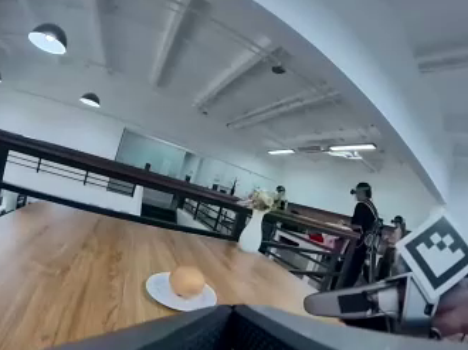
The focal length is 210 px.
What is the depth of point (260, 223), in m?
0.999
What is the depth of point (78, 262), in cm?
41.1
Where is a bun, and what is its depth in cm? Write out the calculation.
Position in the image: (186, 281)
Opposite edges: (170, 282), (206, 282)
Apparent span = 206 − 170 = 36 px
Real span ≈ 7.1 cm
Depth = focal length × real span / apparent span = 210 × 7.1 / 36 = 41.4 cm
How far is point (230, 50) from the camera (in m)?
3.608
